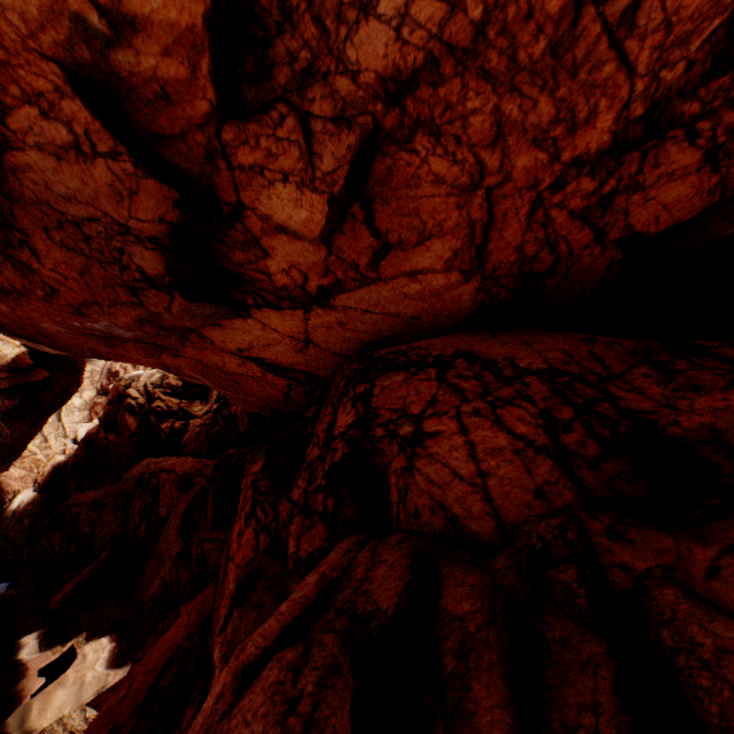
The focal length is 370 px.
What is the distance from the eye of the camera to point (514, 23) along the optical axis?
4289 millimetres

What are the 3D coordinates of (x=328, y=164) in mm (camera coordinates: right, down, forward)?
(-582, -3068, 5562)

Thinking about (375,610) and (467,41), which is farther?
(467,41)

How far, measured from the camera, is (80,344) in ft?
34.0

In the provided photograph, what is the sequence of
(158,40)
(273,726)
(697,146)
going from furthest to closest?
(697,146) > (158,40) > (273,726)

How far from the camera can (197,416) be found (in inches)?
1515

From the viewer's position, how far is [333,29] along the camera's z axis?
15.0ft

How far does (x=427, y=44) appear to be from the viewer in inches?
178

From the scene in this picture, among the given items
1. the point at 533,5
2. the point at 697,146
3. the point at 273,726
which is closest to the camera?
the point at 273,726

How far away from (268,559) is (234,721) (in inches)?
128

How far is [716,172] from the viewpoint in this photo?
5328 millimetres

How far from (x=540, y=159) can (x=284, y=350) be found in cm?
709

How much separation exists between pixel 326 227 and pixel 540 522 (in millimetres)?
5426

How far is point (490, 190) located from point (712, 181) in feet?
10.5

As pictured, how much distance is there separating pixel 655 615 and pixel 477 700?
1794 mm

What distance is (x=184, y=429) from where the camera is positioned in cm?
3788

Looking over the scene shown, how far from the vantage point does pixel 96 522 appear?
30.9 m

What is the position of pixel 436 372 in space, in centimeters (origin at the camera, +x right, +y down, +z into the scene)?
(114, 8, 603)

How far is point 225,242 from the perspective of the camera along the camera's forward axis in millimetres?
7043

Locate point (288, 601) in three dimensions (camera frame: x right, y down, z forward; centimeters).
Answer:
(-80, 239, 374)

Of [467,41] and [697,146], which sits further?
[697,146]

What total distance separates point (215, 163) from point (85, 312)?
5555mm

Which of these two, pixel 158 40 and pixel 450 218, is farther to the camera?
pixel 450 218
